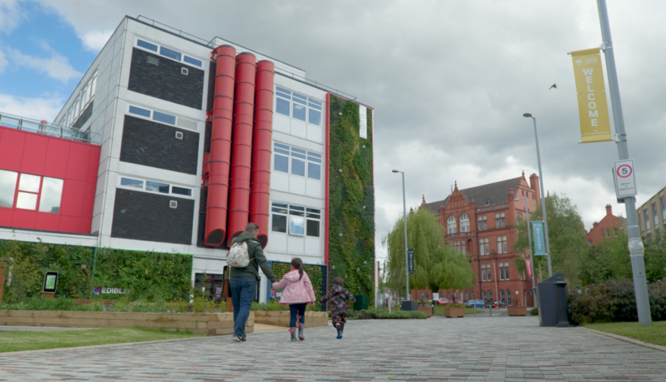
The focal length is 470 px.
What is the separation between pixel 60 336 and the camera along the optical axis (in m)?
8.88

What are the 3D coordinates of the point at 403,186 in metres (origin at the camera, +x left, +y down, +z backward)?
(-5.74, -0.33, -38.72)

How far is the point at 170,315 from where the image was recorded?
34.7 ft

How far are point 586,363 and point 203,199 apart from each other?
22908mm

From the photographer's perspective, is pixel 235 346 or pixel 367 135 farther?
pixel 367 135

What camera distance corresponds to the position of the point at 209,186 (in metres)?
25.1

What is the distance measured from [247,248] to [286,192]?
20.7 meters

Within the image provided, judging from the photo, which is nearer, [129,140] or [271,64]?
[129,140]

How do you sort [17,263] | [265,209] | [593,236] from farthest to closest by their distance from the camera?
1. [593,236]
2. [265,209]
3. [17,263]

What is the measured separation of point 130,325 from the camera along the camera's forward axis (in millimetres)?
10844

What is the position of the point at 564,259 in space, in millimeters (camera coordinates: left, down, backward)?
(-23296, 6887, -47844)

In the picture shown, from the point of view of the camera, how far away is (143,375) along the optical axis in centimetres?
418

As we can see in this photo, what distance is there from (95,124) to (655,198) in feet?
204

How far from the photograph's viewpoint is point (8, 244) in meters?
19.0

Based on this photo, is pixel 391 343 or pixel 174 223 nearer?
pixel 391 343

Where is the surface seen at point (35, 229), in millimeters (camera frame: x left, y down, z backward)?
(12731, 1645, -20297)

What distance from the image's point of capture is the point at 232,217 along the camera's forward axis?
25.3m

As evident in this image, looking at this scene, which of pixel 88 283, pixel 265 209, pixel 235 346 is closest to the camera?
pixel 235 346

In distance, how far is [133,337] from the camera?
8906 millimetres

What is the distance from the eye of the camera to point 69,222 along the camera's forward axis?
2272cm

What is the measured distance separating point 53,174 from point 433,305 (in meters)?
30.7

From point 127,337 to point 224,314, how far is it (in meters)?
2.09

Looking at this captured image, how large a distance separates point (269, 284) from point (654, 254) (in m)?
23.6
